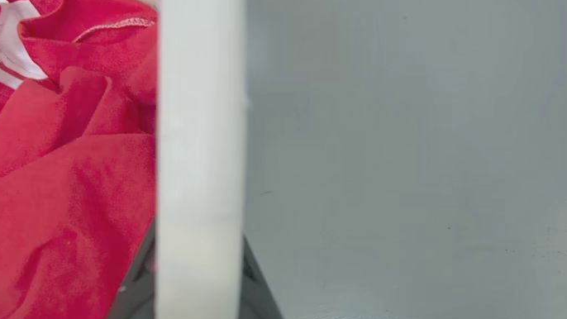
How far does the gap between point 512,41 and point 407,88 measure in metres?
0.04

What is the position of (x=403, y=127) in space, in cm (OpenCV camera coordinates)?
(4.7, -1.3, 18.0)

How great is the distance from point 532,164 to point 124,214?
0.508ft

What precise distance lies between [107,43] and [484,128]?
15.6cm

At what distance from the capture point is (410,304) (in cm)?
17.2

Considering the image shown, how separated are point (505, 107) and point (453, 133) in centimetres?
2.1

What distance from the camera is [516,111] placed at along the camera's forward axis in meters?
0.18

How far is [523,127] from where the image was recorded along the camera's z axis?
0.18 metres

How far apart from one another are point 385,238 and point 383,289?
20mm

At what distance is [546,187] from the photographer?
0.17 m

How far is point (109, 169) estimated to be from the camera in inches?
5.28

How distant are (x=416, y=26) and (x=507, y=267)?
10.2cm

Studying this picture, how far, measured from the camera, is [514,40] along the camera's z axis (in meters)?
0.18

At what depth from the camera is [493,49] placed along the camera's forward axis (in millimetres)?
182

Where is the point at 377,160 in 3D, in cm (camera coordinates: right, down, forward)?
(3.7, 0.1, 17.8)

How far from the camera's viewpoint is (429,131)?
0.18 meters

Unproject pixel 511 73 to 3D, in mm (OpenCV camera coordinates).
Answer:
(86, -33, 180)

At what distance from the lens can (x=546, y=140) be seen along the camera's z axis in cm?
17.6
